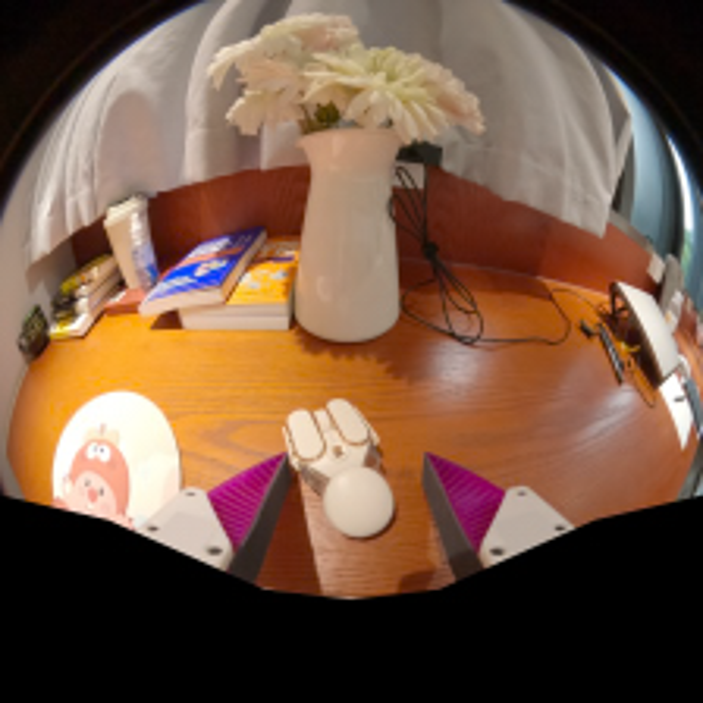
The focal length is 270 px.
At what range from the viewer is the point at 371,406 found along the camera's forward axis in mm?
244

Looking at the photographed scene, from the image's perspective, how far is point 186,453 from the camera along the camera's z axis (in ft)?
0.64

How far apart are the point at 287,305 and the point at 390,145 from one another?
7.86 inches

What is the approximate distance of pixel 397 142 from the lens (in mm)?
182

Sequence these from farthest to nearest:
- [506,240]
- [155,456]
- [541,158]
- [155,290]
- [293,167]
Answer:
[506,240]
[293,167]
[155,290]
[541,158]
[155,456]

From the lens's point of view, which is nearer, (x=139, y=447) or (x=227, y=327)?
(x=139, y=447)

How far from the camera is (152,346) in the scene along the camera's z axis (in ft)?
0.96

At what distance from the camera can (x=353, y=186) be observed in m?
0.21

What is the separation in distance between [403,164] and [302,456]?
0.31 metres

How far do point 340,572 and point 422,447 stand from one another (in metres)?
0.12

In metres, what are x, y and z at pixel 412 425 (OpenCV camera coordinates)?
(0.053, 0.065, 0.230)

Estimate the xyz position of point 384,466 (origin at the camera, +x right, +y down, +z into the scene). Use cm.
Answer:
(2.5, 9.0, 20.1)

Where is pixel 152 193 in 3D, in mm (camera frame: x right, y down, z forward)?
(-340, -268, 306)

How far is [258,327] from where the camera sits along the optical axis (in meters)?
0.32

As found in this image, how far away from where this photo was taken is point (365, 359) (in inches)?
11.36

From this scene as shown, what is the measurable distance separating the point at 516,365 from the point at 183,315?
417 millimetres

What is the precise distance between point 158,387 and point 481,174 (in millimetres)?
483

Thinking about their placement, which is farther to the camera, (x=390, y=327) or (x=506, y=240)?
(x=506, y=240)

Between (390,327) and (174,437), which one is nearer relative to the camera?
(174,437)

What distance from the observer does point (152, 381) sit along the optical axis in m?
0.25

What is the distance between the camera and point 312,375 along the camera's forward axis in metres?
0.27

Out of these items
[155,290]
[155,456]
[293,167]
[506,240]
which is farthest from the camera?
[506,240]

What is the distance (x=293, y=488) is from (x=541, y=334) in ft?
1.25
